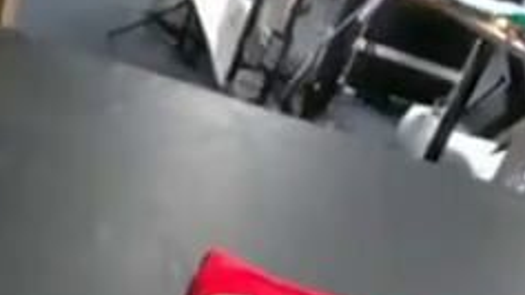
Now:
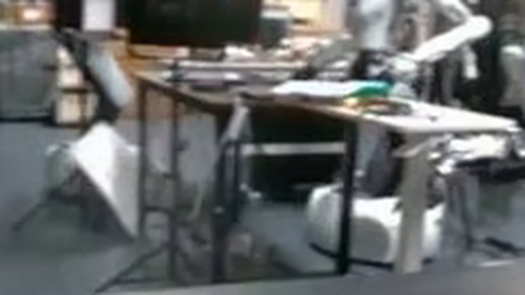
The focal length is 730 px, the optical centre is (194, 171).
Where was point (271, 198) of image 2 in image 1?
[364, 98]
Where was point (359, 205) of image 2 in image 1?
[455, 137]
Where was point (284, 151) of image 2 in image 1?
[394, 59]
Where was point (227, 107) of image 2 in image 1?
out of view
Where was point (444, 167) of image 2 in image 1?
out of view
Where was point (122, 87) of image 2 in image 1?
out of view
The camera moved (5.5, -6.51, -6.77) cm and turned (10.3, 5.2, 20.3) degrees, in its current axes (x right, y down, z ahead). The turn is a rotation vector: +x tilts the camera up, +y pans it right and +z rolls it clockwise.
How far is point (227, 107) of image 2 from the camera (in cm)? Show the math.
In image 1: out of view, so can't triangulate
Estimated depth ≈ 231.8 cm
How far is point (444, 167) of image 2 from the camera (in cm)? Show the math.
In image 1: out of view, so can't triangulate
Estimated depth ≈ 221.0 cm
